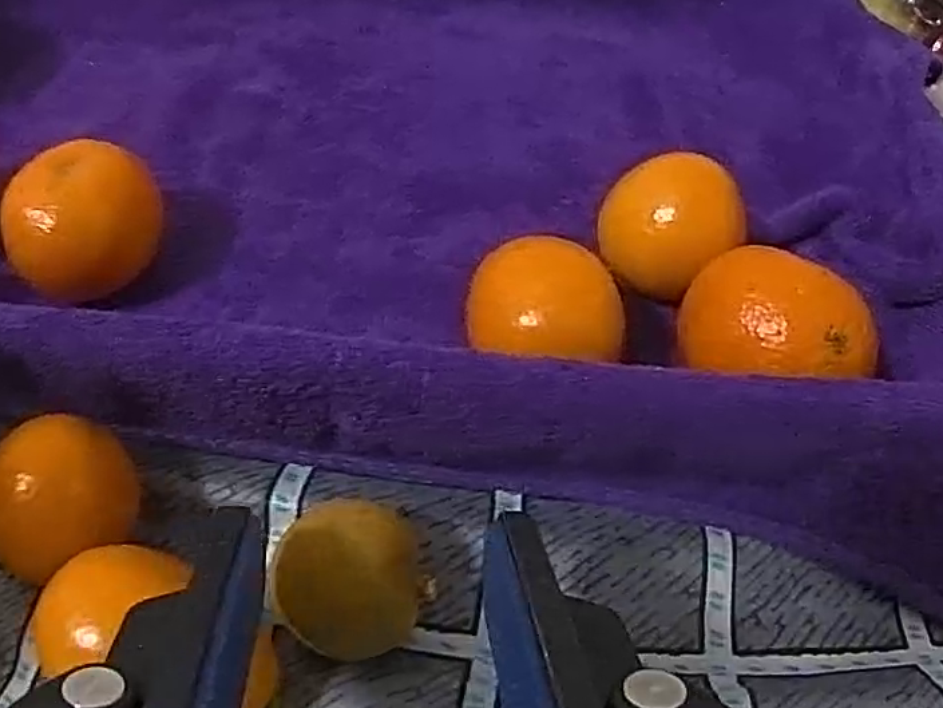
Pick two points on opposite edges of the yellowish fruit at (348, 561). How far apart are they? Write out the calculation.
Real span: about 2.8 cm
Endpoints: (348, 498), (348, 663)
Span in the image = 663 - 498 = 165 px
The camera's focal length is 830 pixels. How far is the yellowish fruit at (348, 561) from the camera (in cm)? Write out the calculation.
Depth = focal length * real span / span in the image = 830 * 2.8 / 165 = 14.1 cm
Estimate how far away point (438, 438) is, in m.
0.142
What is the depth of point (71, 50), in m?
0.284
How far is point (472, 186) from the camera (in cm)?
21.5
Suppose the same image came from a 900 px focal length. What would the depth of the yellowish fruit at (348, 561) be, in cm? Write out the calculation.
Depth = focal length * real span / span in the image = 900 * 2.8 / 165 = 15.3 cm
